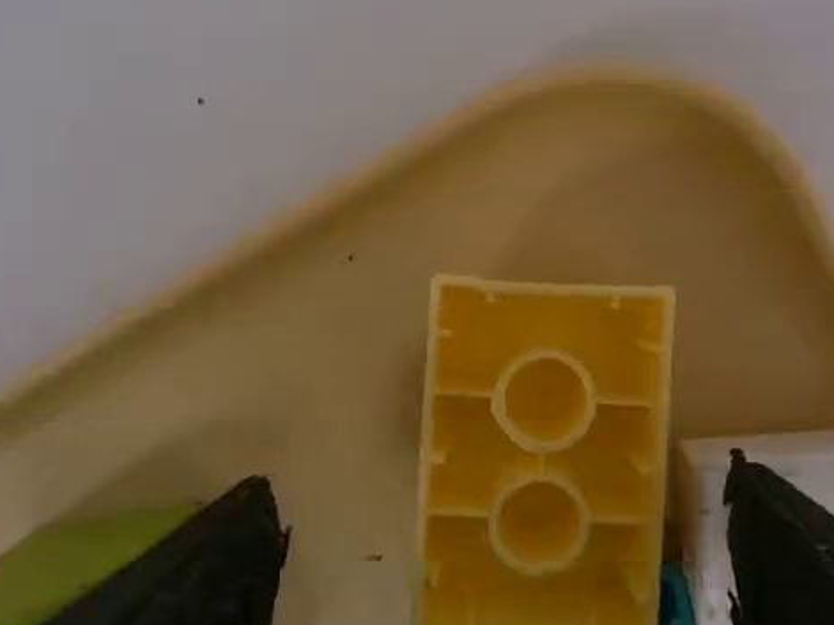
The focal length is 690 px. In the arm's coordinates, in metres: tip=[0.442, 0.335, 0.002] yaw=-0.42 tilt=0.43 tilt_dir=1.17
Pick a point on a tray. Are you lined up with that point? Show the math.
Tray: pixel (804, 223)
Going straight down, the gripper lands at: (504, 507)
Error right in the picture ≈ 0.049 m
Error up in the picture ≈ 0.039 m
Picture right, in the arm's axes = (cos(yaw), sin(yaw)) = (cos(-0.42), sin(-0.42)) = (0.913, -0.408)
Picture up, in the arm's axes = (-sin(yaw), cos(yaw)) = (0.408, 0.913)
Move = error right * picture right + error up * picture up = 0.049 * (0.913, -0.408) + 0.039 * (0.408, 0.913) = (0.061, 0.016) m
Target = tip + move = (0.442, 0.335) + (0.061, 0.016) = (0.503, 0.351) m
Distance to move = sqrt(0.061^2 + 0.016^2) = 0.063 m
Lined up (within 0.02 m)? 0.063 >= 0.02, so no
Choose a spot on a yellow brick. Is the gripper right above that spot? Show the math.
Yellow brick: pixel (544, 420)
Going straight down, the gripper lands at: (504, 507)
Error right in the picture ≈ 0.005 m
Error up in the picture ≈ 0.012 m
Picture right, in the arm's axes = (cos(yaw), sin(yaw)) = (cos(-0.42), sin(-0.42)) = (0.913, -0.408)
Picture up, in the arm's axes = (-sin(yaw), cos(yaw)) = (0.408, 0.913)
Move = error right * picture right + error up * picture up = 0.005 * (0.913, -0.408) + 0.012 * (0.408, 0.913) = (0.009, 0.009) m
Target = tip + move = (0.442, 0.335) + (0.009, 0.009) = (0.451, 0.344) m
Distance to move = sqrt(0.009^2 + 0.009^2) = 0.013 m
Lined up (within 0.02 m)? 0.013 < 0.02, so yes
